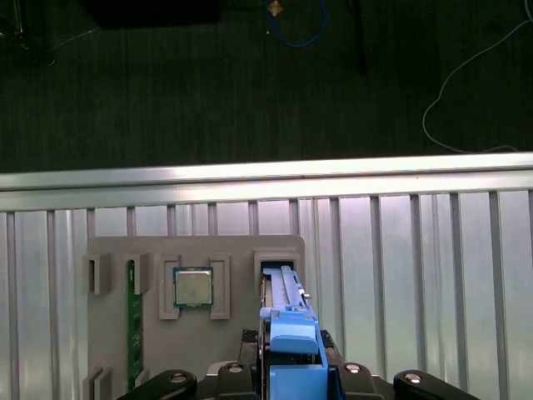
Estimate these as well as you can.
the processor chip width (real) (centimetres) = 3
